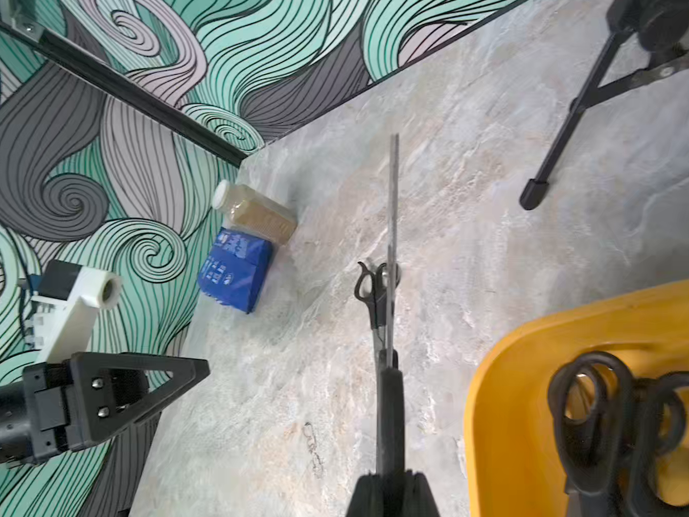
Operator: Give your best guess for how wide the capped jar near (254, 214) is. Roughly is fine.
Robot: Approximately 5 centimeters
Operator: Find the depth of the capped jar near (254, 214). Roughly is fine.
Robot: Approximately 46 centimeters
